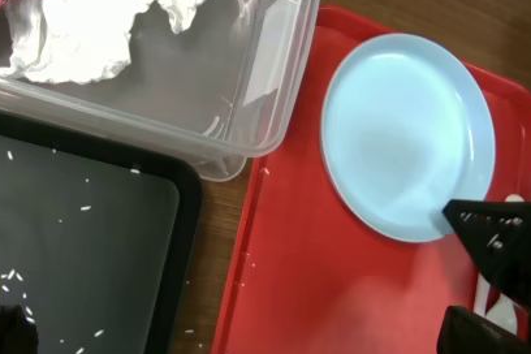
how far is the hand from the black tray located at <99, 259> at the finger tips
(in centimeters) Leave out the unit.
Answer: 23.1
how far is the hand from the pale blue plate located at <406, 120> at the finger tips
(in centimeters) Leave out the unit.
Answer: 34.7
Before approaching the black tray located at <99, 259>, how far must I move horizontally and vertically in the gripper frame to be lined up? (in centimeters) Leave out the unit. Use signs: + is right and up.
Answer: [-9.9, -11.3]
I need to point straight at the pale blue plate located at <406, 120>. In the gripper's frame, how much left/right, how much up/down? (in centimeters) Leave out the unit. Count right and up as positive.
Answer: [15.7, -5.2]
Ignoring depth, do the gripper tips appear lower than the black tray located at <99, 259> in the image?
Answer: yes
